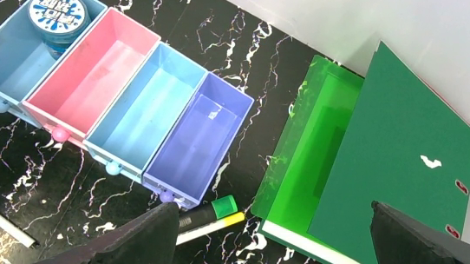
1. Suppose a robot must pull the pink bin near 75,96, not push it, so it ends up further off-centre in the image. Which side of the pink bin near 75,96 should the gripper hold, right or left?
left
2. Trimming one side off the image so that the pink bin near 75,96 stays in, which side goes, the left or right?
right
